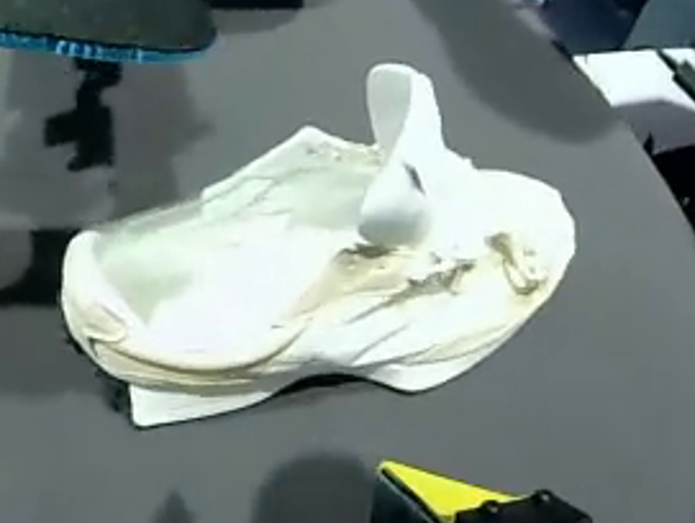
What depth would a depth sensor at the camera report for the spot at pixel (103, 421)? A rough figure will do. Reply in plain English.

In this image, the depth of the spot at pixel (103, 421) is roughly 0.27m.

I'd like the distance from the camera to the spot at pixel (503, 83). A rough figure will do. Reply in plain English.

The spot at pixel (503, 83) sits 0.44m from the camera.

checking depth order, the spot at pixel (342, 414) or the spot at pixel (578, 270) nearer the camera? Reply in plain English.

From the camera's viewpoint, the closer of the spot at pixel (342, 414) and the spot at pixel (578, 270) is the spot at pixel (342, 414).

